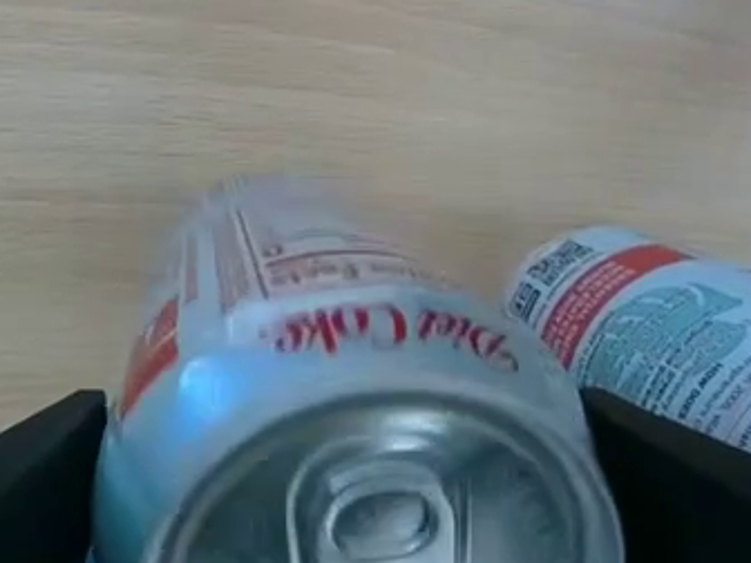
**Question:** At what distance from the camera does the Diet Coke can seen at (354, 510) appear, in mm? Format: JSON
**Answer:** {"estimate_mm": 76}

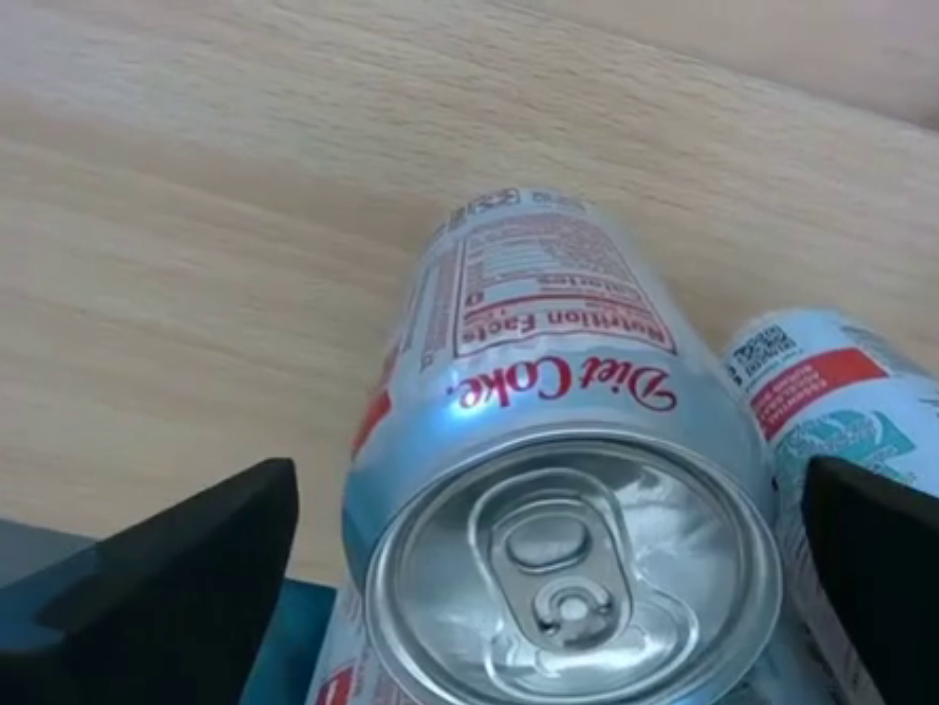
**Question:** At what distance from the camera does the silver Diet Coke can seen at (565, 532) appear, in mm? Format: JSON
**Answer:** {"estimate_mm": 89}

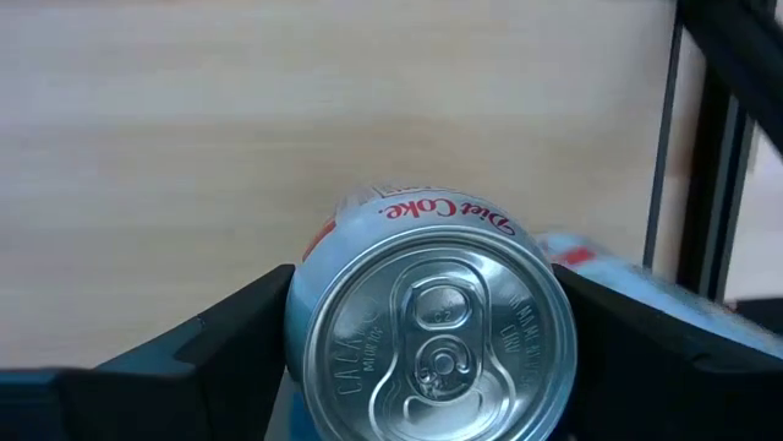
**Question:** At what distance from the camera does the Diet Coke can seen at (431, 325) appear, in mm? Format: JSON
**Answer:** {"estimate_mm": 80}

